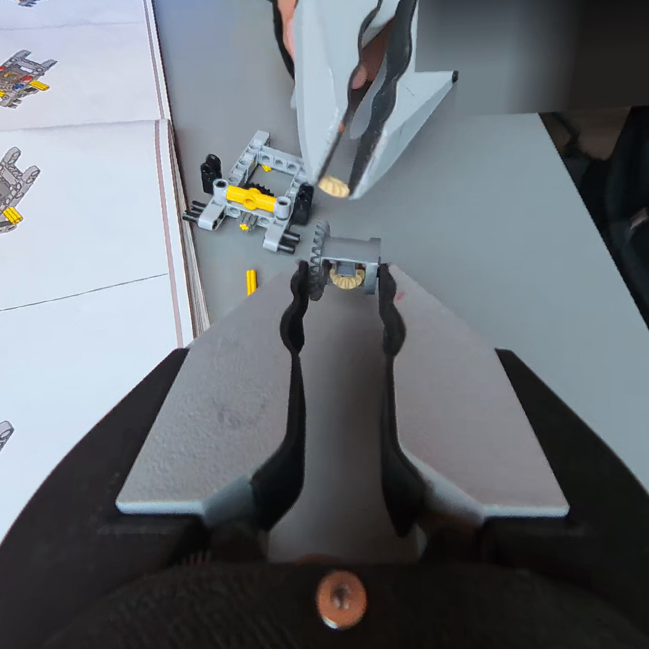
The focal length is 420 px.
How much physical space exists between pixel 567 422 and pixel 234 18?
1.290 feet

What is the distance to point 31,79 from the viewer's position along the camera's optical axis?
0.272m

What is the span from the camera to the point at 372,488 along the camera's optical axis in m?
0.165

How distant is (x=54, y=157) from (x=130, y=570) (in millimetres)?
237

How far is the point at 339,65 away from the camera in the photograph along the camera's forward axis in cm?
14.3

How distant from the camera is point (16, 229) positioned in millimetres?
207

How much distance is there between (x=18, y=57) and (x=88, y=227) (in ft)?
0.576

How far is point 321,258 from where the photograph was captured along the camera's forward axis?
0.454ft

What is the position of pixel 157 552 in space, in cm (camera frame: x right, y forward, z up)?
(-2.3, 6.1, -3.1)

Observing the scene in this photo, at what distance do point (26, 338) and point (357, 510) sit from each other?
0.152 meters

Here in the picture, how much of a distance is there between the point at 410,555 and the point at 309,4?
0.198m

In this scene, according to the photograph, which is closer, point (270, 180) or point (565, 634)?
point (565, 634)

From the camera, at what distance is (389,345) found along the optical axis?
111 mm

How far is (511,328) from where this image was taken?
20.5 cm

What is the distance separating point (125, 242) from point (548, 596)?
0.209 metres

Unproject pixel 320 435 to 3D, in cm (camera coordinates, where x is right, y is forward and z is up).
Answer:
(-0.1, 17.4, -4.4)

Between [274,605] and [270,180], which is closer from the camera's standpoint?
[274,605]

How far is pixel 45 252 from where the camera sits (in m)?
0.202

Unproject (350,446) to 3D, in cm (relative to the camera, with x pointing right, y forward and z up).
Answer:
(1.1, 17.2, -4.9)

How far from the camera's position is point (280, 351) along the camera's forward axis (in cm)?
9.4
